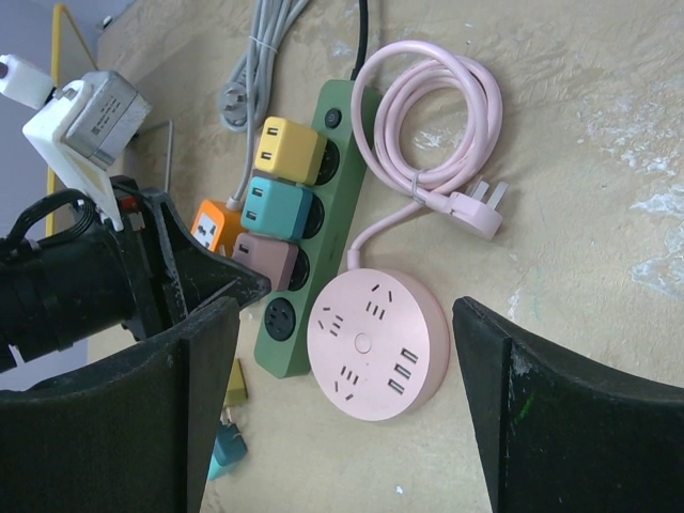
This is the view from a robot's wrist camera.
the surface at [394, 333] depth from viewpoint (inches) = 11.2
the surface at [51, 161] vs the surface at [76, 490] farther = surface at [51, 161]
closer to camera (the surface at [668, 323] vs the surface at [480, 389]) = surface at [480, 389]
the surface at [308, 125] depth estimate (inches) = 15.3
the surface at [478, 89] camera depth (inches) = 9.1
